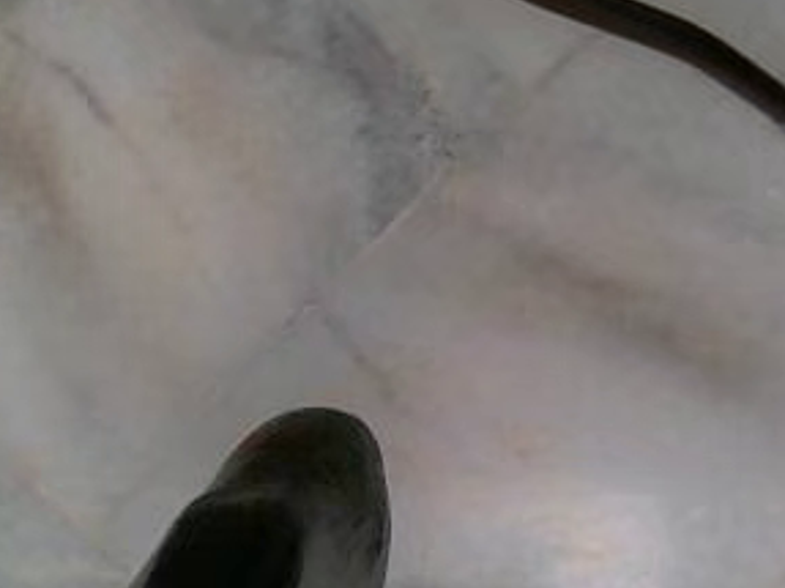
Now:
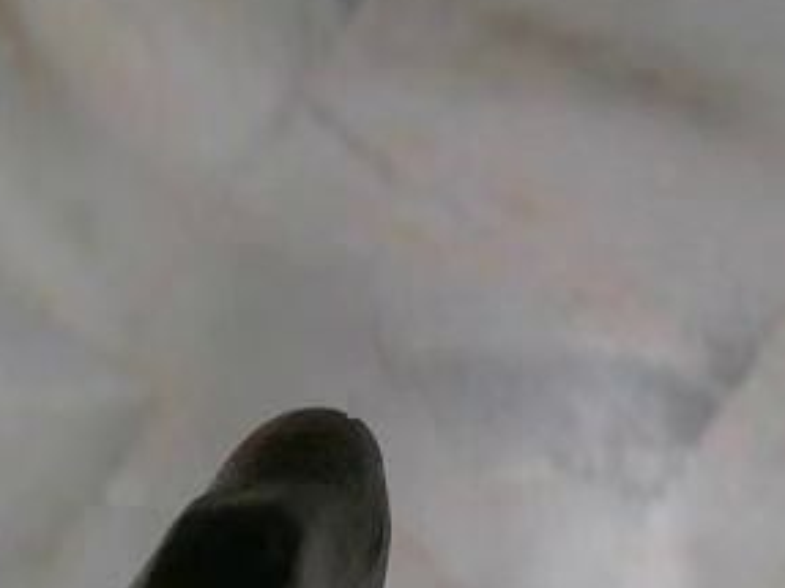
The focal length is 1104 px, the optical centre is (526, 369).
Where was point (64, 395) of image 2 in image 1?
[34, 570]
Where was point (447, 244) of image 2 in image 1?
[439, 473]
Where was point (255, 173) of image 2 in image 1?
[261, 373]
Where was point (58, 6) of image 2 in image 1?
[97, 178]
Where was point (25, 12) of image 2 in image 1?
[65, 179]
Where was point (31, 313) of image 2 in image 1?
[16, 481]
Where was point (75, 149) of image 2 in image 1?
[88, 322]
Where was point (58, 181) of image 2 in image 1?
[66, 353]
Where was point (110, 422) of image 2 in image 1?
out of view
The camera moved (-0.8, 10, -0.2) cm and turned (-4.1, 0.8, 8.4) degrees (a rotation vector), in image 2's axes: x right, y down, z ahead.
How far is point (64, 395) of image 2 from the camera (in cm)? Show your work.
Match in image 1: (34, 570)
Lens distortion: small
Corrected for the turn = (34, 570) rotated by (4.1, -0.8, -8.4) degrees = (51, 561)
Shift in y = 561 - 395 = 166 px
Pixels from centre = 561 - 369 = 192 px
Depth = (focal length * move down - pixels from centre * move ahead) / shift = (1104 * 10 - 192 * (-0.2)) / 166 = (11040 - (-38.4)) / 166 = 11078.4 / 166 = 66.7 cm
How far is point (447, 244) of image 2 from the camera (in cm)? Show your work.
Match in image 1: (439, 473)
Lens distortion: small
Corrected for the turn = (439, 473) rotated by (4.1, -0.8, -8.4) degrees = (434, 407)
Shift in y = 407 - 244 = 163 px
Pixels from centre = 407 - 369 = 38 px
Depth = (focal length * move down - pixels from centre * move ahead) / shift = (1104 * 10 - 38 * (-0.2)) / 163 = (11040 - (-7.6)) / 163 = 11047.6 / 163 = 67.8 cm
